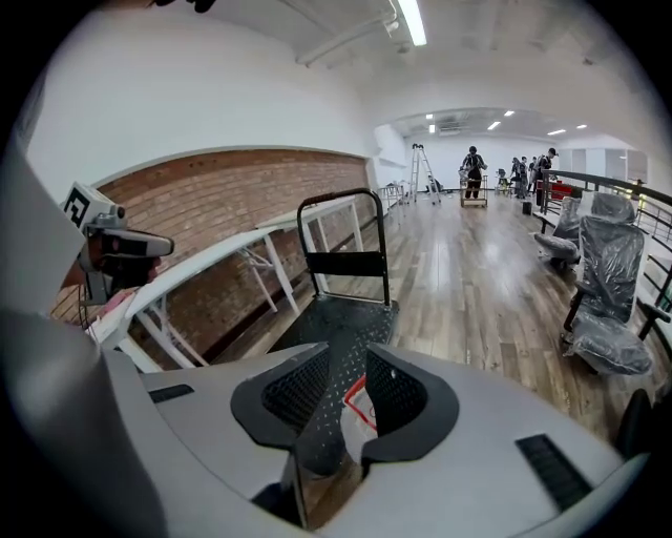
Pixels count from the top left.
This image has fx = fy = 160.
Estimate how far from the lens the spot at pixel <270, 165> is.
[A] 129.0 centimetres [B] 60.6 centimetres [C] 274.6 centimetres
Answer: [A]
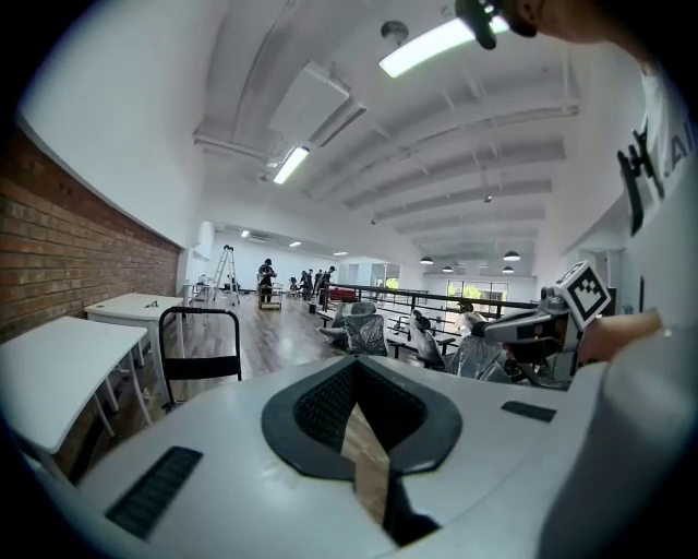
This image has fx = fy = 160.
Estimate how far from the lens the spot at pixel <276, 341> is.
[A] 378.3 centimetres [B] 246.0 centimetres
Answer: [B]
